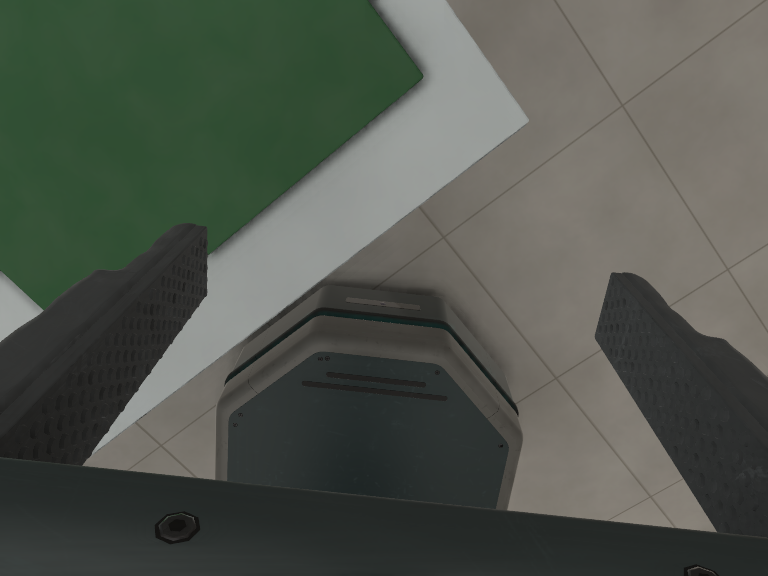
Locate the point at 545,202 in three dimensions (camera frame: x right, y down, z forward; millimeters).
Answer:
(309, -164, 1222)

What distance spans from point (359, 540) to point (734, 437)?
0.09 meters

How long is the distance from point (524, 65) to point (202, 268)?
3.456 ft

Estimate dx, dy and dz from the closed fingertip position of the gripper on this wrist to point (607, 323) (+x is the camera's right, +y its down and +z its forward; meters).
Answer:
(0.064, 0.013, -0.005)

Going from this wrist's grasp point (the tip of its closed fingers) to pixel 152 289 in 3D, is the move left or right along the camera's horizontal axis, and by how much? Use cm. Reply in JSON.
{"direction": "left", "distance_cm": 6.4}

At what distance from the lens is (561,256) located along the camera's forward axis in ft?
4.14

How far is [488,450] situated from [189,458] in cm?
72.3

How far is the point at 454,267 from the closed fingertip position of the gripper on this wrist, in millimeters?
1077

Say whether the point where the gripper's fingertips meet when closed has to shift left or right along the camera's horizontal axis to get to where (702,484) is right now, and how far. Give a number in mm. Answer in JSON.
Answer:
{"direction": "right", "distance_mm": 61}

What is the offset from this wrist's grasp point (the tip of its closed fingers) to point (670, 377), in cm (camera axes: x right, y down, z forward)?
(6.3, 2.4, -5.1)

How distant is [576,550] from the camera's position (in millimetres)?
73

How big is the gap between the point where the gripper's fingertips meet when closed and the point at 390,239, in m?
1.05

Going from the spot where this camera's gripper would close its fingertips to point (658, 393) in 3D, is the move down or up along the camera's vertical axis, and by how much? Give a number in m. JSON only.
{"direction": "down", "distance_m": 0.029}

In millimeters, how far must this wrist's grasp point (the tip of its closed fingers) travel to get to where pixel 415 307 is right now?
993

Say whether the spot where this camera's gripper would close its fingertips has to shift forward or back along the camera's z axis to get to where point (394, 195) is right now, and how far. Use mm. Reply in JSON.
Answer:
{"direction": "forward", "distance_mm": 261}

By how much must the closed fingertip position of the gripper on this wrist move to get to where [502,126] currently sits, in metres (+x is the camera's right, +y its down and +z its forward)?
(0.076, -0.112, 0.240)

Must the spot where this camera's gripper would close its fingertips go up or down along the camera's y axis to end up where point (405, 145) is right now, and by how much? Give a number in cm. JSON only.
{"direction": "up", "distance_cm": 10.0}

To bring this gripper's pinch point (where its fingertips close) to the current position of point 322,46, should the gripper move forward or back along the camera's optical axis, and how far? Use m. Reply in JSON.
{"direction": "forward", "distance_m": 0.215}

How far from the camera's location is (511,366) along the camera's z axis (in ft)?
4.45

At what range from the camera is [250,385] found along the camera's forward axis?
43.09 inches
